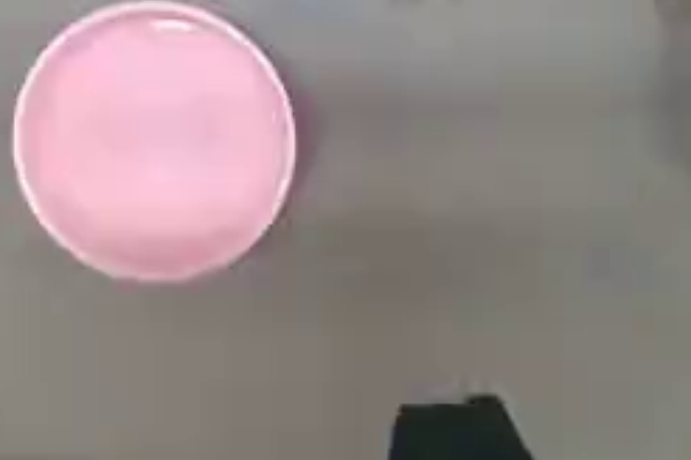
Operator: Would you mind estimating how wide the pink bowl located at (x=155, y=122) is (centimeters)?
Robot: 13.6
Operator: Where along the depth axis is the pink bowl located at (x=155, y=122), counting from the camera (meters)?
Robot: 0.549
